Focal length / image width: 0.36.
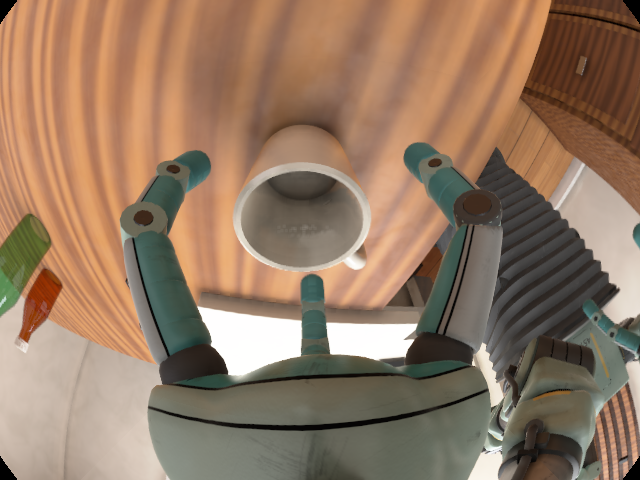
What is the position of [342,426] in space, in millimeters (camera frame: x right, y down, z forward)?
(3, 22, 21)

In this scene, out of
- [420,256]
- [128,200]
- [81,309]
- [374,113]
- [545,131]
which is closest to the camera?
[374,113]

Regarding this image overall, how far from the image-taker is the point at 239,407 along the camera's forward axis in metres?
0.03

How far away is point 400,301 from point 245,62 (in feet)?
3.05

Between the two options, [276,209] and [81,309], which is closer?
[276,209]

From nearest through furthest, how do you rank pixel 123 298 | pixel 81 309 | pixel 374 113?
pixel 374 113, pixel 123 298, pixel 81 309

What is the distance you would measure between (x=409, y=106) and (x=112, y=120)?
0.24 metres

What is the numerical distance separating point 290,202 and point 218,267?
0.416 feet

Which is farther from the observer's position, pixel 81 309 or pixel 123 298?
pixel 81 309

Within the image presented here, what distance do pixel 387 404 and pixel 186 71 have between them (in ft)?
0.62

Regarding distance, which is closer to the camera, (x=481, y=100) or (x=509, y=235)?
(x=481, y=100)

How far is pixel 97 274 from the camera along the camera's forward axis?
0.25m

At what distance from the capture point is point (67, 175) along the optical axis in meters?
0.14

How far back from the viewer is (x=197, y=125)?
0.14 meters

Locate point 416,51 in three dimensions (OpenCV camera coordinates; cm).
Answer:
(6.6, -12.8, 11.2)

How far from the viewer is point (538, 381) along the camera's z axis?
8.4cm

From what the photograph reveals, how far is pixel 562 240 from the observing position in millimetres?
310

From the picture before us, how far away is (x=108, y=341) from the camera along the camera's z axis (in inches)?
18.41

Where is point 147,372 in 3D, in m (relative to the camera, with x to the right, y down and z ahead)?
(-2.186, 1.679, 2.036)

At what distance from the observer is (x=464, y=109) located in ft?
0.46

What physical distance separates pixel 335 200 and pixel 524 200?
56.2 centimetres

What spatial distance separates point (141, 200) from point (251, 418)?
79mm

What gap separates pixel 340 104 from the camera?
0.14 m
